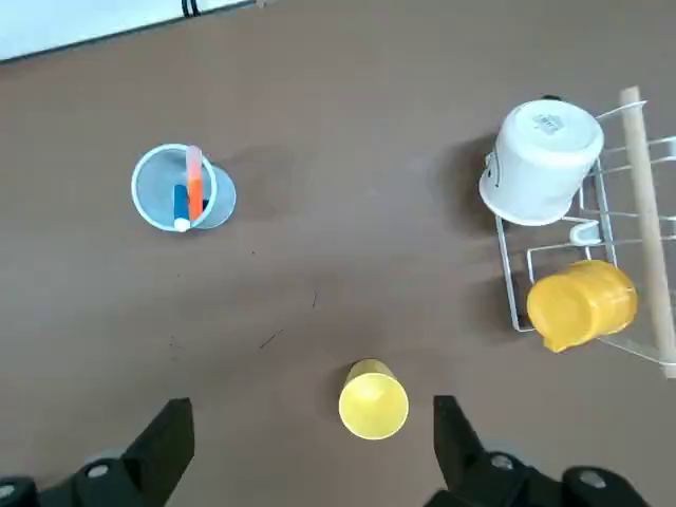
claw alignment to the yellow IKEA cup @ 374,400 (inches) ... 2 to the right and 6 down
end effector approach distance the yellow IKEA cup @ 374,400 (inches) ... 12
